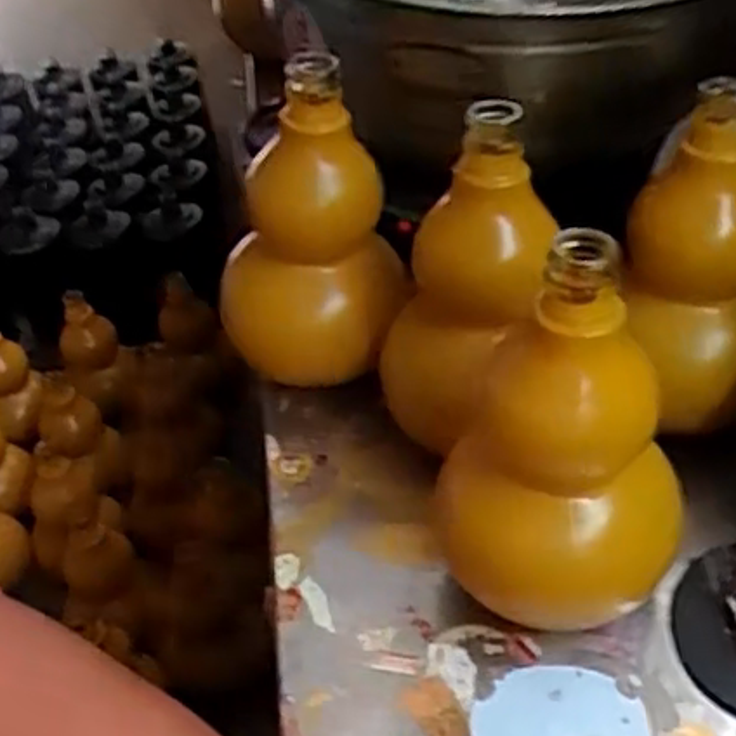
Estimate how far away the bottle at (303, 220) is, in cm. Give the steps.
Endpoints: (335, 56), (260, 377)
Physical size ~ 17.1 cm
Size in pixels = sqrt((335 - 260)**2 + (377 - 56)**2) = 330 px
Focal length ~ 1060 px
Depth = focal length * physical size / size in pixels = 1060 * 17.1 / 330 = 54.9 cm
